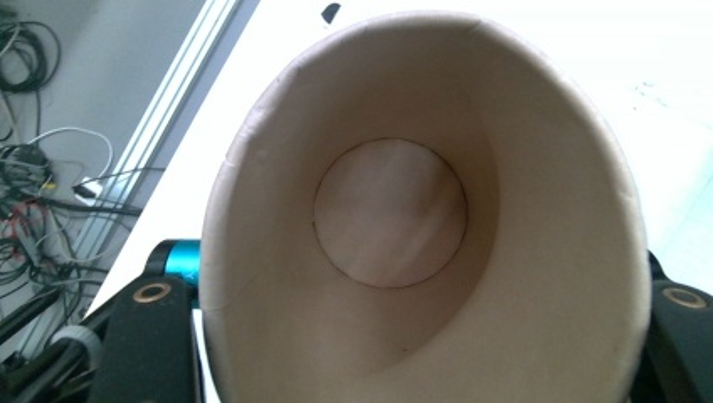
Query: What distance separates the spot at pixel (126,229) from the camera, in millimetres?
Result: 1092
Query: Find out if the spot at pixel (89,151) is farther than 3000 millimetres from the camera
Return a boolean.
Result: False
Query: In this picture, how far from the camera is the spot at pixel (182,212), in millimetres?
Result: 400
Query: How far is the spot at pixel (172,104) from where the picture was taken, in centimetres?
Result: 107.6
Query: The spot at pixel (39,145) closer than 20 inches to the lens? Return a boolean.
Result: False
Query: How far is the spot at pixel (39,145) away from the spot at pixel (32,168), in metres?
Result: 0.081
